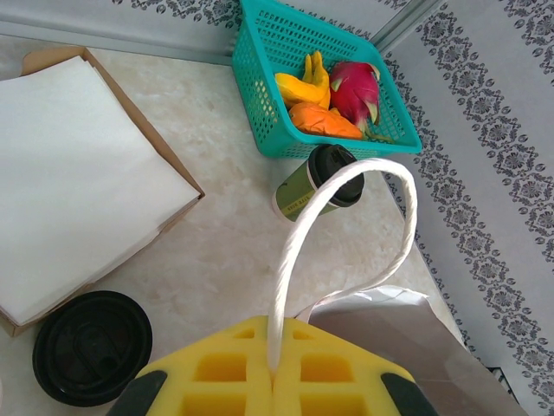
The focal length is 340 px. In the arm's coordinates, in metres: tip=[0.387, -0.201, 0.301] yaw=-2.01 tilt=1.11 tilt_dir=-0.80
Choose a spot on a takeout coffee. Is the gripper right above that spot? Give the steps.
Takeout coffee: pixel (296, 184)
Where the gripper would land: (87, 385)
Offset right in the picture ≈ 0.185 m
Offset up in the picture ≈ 0.247 m
Picture right, in the arm's axes = (cos(yaw), sin(yaw)) = (cos(-2.01), sin(-2.01)) = (-0.425, -0.905)
Picture up, in the arm's axes = (-sin(yaw), cos(yaw)) = (0.905, -0.425)
Move = offset right × picture right + offset up × picture up = 0.185 × (-0.425, -0.905) + 0.247 × (0.905, -0.425) = (0.145, -0.272) m
New position = tip + move = (0.387, -0.201) + (0.145, -0.272) = (0.532, -0.473) m
Distance to move = √(0.145² + (-0.272)²) = 0.308 m
Lined up (within 0.02 m)? 0.308 ≥ 0.02, so no
